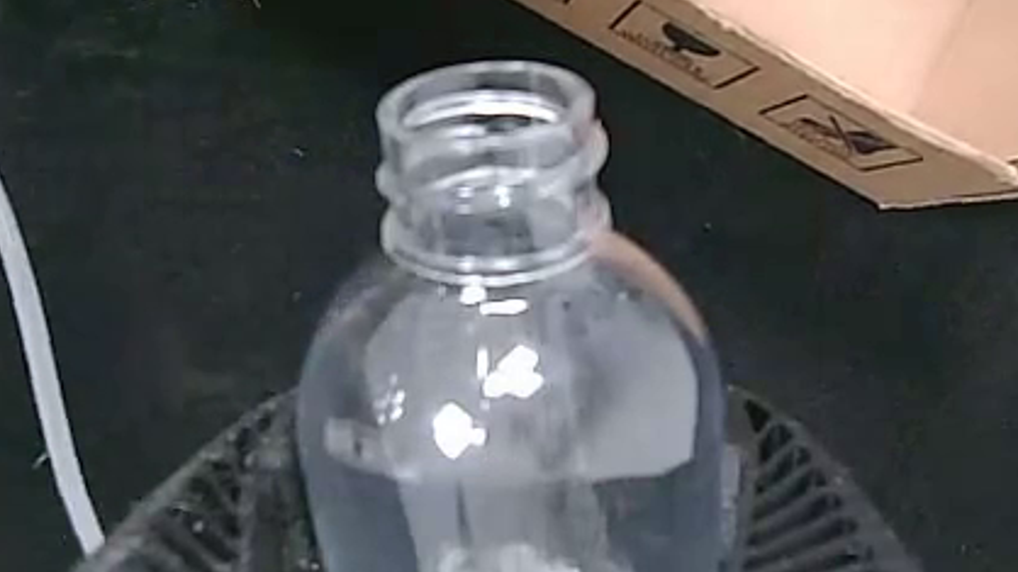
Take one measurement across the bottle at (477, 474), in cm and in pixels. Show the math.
Actual span ≈ 4.4 cm
Opposite edges: (305, 474), (719, 474)
Span in the image = 719 - 305 = 414 px
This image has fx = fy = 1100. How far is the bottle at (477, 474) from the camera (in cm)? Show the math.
Distance = focal length × actual span / span in the image = 1100 × 4.4 / 414 = 11.7 cm
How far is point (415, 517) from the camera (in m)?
0.111
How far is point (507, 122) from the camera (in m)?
0.106
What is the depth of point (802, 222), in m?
0.223
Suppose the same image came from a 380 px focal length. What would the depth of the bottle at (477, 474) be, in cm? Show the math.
Distance = focal length × actual span / span in the image = 380 × 4.4 / 414 = 4.0 cm
